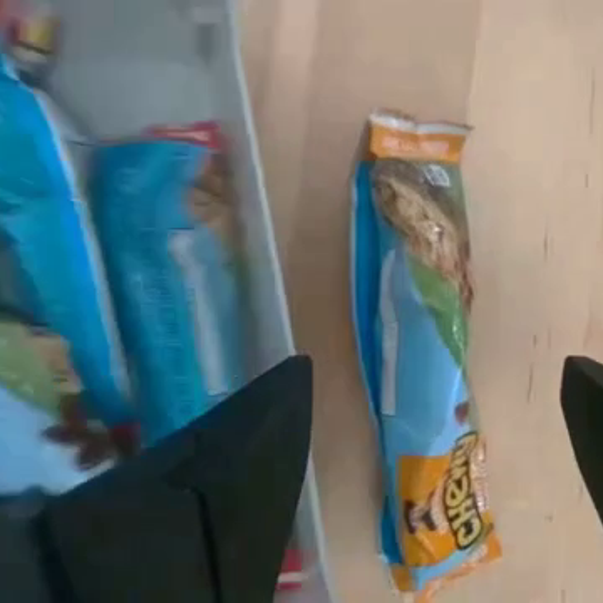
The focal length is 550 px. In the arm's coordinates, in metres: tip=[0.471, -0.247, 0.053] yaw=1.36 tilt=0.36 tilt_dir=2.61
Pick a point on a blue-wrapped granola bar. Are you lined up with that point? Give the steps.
Blue-wrapped granola bar: at (421, 342)
Where the gripper would land: (407, 369)
Error right in the image ≈ 0.004 m
Error up in the image ≈ 0.007 m
Image right, in the arm's axes = (cos(yaw), sin(yaw)) = (cos(1.36), sin(1.36)) = (0.209, 0.978)
Image up, in the arm's axes = (-sin(yaw), cos(yaw)) = (-0.978, 0.209)
Move = error right × image right + error up × image up = 0.004 × (0.209, 0.978) + 0.007 × (-0.978, 0.209) = (-0.006, 0.005) m
Target = tip + move = (0.471, -0.247) + (-0.006, 0.005) = (0.465, -0.242) m
Distance to move = √((-0.006)² + 0.005²) = 0.008 m
Lined up (within 0.02 m)? 0.008 < 0.02, so yes
